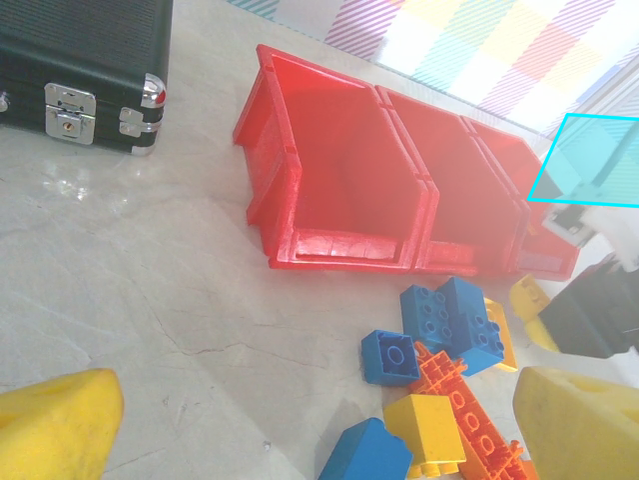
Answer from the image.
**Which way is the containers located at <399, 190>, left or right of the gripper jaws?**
My answer: right.

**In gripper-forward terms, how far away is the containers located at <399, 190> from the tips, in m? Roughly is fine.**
That'd be 0.24 metres.

